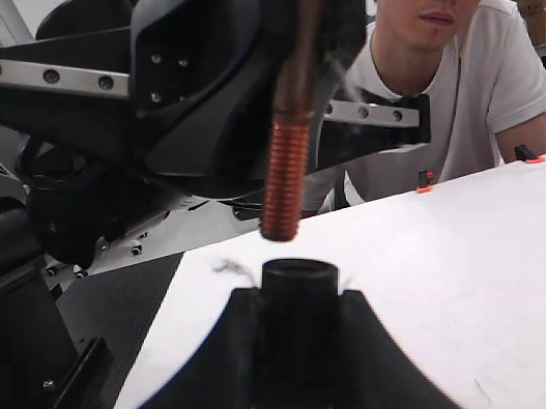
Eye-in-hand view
* **the black sleeve at <293, 341> z distance from camera:** 10.4 cm.
* **distance camera to the point at <3, 78>:** 14.8 cm.
* **the point at <237, 356> camera distance:** 8.6 cm.
* **proximity winner the point at <402, 178> vs the point at <424, 65>:** The point at <424, 65>.
* **deeper object, the point at <347, 13> vs the point at <471, 367>:** The point at <471, 367>.
* **distance camera to the point at <10, 214>:** 39.2 cm.
* **line length the point at <10, 214> to the point at <471, 367>:** 34.3 cm.
